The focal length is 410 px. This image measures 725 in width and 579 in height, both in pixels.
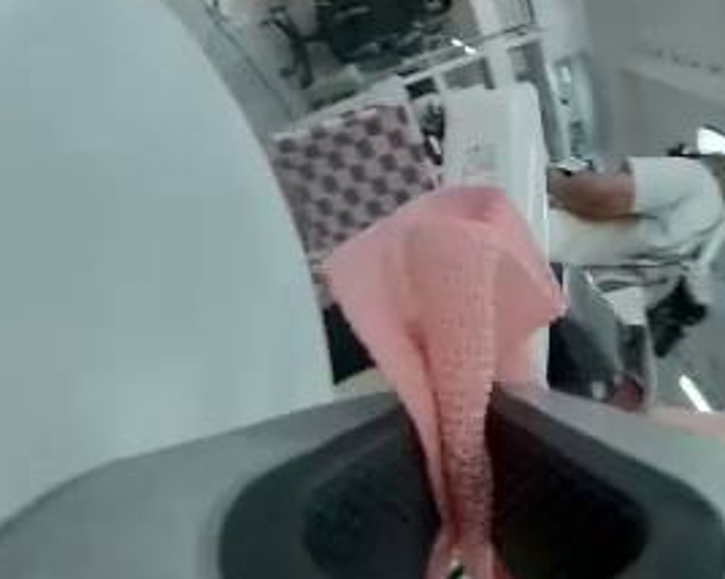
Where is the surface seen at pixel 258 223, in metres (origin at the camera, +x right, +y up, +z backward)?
(-0.104, 0.063, -0.407)

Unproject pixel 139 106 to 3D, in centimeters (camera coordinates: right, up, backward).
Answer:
(-16.9, 12.3, -27.2)

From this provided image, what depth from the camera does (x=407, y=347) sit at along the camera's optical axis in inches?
3.96

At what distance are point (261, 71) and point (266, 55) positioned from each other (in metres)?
0.212

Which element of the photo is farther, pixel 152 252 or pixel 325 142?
pixel 325 142

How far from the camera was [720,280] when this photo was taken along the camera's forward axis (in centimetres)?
282.7

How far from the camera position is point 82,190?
0.736 feet

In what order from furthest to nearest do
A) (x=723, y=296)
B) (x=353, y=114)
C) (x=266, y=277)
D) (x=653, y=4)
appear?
1. (x=723, y=296)
2. (x=653, y=4)
3. (x=353, y=114)
4. (x=266, y=277)

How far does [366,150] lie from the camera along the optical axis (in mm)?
1660

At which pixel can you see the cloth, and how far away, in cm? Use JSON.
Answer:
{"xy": [458, 317], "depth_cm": 9.5}

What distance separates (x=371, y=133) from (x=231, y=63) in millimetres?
964

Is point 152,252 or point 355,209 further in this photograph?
point 355,209

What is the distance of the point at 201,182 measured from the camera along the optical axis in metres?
0.333

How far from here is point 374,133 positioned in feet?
5.271

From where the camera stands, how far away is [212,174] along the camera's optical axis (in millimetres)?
348

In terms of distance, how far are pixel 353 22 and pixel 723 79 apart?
2.739 m

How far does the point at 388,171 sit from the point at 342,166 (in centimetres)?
20.0

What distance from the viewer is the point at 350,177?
5.729 feet
